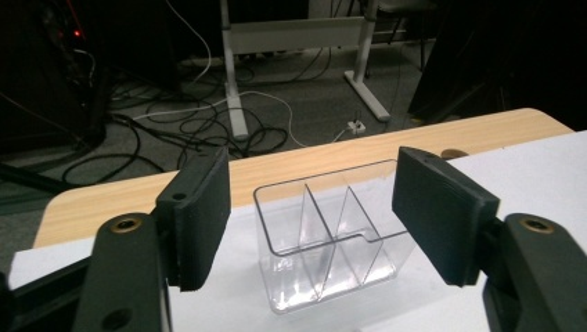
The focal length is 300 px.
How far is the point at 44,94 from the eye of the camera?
115.5 centimetres

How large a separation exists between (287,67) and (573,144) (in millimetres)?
1750

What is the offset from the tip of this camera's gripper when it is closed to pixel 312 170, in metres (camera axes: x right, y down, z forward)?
(0.016, 0.004, 0.303)

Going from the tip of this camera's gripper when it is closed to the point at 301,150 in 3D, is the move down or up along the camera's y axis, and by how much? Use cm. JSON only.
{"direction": "up", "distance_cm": 2.6}

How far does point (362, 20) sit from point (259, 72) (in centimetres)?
71.1

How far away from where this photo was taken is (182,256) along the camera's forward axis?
7.3cm

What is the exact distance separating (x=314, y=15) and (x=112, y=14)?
1.154 meters

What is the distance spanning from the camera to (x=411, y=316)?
26.1 centimetres

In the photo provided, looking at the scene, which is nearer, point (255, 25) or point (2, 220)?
point (2, 220)

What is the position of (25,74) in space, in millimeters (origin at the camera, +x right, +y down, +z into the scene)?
(-979, -338, 1091)

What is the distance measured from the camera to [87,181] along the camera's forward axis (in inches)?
49.54

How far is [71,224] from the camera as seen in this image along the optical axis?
343 millimetres

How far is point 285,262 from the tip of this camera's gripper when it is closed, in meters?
0.110

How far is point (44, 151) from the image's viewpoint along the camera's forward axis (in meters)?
1.374

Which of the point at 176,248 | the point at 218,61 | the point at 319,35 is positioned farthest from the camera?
the point at 218,61

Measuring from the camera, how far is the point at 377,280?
27.2 cm

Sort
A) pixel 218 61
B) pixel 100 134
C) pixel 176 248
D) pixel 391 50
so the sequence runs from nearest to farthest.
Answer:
pixel 176 248 → pixel 100 134 → pixel 218 61 → pixel 391 50

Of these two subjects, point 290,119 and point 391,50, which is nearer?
point 290,119

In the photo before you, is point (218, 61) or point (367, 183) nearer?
point (367, 183)

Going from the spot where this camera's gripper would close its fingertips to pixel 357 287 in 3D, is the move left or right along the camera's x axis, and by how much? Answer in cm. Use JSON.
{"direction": "right", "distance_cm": 4.8}

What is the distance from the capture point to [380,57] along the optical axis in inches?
83.30

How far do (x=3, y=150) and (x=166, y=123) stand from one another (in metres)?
0.678

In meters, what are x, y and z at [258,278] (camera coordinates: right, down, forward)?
(-0.033, 0.106, 0.283)

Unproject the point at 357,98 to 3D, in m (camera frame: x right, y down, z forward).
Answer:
(0.377, -0.396, 1.762)

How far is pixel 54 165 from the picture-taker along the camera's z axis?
1.315m

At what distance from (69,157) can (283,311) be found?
1.496 meters

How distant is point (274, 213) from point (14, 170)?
52.79 inches
